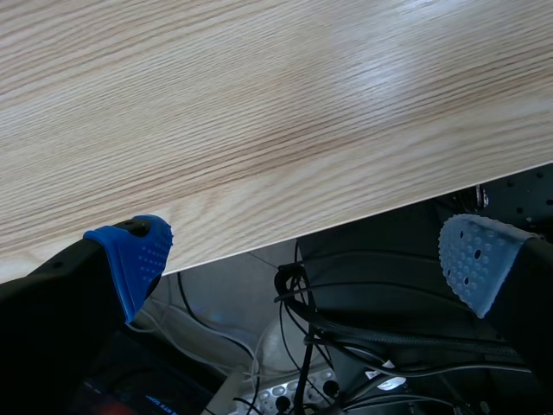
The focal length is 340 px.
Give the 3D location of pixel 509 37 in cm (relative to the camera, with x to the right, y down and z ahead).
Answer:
(10.8, -8.3, 15.7)

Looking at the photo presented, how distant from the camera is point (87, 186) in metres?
0.185

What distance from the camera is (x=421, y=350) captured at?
13.69 inches

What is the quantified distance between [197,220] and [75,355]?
0.337ft

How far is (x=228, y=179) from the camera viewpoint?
17.3 cm

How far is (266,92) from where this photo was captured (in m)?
0.173

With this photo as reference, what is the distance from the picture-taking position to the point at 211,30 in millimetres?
179

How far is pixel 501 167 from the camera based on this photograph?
155 millimetres

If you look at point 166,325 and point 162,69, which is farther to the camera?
point 166,325

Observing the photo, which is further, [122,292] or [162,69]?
[162,69]

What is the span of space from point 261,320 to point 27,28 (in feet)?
2.444

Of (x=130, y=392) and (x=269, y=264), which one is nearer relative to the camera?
(x=130, y=392)

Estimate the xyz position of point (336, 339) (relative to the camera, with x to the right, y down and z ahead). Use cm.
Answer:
(6.3, 13.5, 36.6)

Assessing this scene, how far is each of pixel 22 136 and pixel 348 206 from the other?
187 mm

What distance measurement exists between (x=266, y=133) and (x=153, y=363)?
74.1cm

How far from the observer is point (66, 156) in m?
0.188

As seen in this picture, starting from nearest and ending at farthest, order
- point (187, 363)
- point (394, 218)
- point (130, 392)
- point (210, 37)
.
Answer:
point (210, 37) < point (394, 218) < point (130, 392) < point (187, 363)

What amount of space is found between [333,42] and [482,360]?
1.059 ft

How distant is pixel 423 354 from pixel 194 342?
0.648m

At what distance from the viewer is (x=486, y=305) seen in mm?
86

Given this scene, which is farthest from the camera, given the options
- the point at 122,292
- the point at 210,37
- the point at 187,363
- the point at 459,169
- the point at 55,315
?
the point at 187,363

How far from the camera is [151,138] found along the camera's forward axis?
18.1 cm

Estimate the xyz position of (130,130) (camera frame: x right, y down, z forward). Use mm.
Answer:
(-80, -45, 183)
